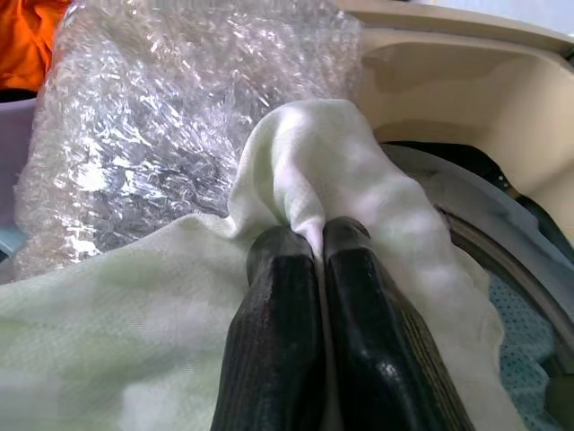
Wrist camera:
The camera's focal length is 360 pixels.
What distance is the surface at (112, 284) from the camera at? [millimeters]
Somewhere near 84 mm.
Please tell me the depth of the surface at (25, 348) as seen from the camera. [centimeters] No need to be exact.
Maybe 8 cm.
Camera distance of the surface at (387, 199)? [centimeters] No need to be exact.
About 11 cm.
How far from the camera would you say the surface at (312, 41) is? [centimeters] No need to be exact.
The depth is 15 cm.
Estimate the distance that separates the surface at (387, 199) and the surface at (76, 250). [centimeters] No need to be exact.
10 cm or so.
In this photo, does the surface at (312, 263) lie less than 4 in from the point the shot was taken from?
Yes
